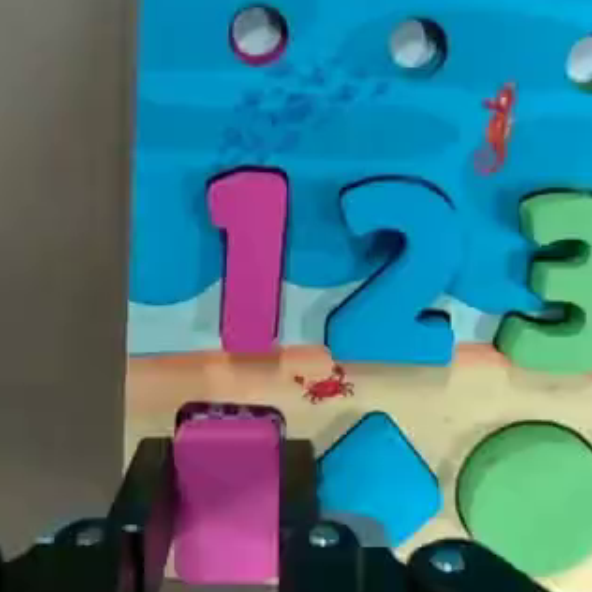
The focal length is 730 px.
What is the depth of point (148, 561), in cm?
12.1
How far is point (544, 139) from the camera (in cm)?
14.9
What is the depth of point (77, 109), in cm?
15.1
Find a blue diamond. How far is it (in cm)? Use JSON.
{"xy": [377, 473], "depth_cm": 15.9}
